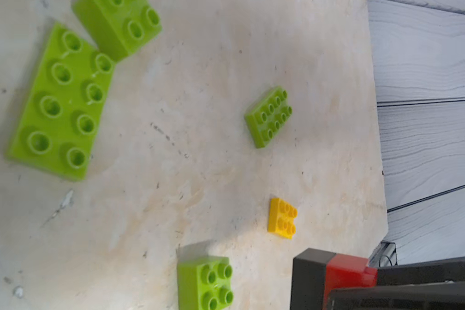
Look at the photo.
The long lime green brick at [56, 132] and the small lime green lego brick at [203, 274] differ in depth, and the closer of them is the long lime green brick.
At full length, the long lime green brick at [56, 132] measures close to 63 millimeters.
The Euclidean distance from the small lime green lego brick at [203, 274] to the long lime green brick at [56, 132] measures 111 millimeters.
